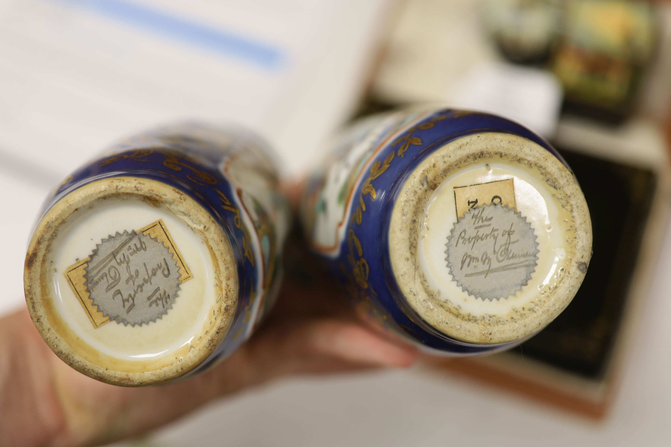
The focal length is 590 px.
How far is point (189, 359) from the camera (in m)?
0.158
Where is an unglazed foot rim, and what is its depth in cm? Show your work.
Location: (84, 349)
Edges: (25, 260), (235, 307)
Span in the image = √((235 - 25)² + (307 - 260)²) = 215 px
True span ≈ 5.7 cm
Distance from the camera = focal length × true span / span in the image = 590 × 5.7 / 215 = 15.6 cm
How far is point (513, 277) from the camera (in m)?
0.160
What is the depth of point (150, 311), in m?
0.161
